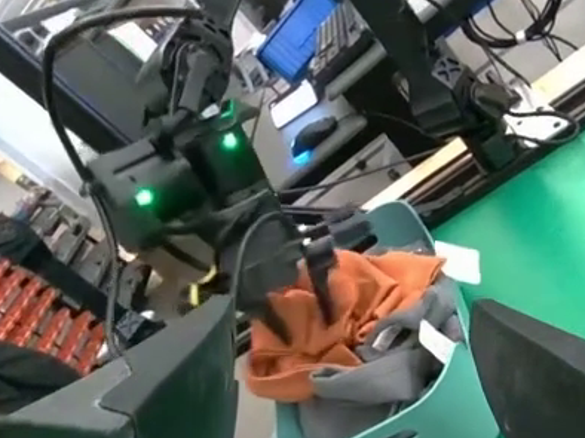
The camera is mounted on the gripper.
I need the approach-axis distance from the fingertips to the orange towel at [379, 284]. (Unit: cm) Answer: Roughly 31.0 cm.
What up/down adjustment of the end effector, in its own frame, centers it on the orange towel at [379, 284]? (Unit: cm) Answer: Move 14.6 cm down.
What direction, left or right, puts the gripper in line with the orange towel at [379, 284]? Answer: The orange towel at [379, 284]? right.
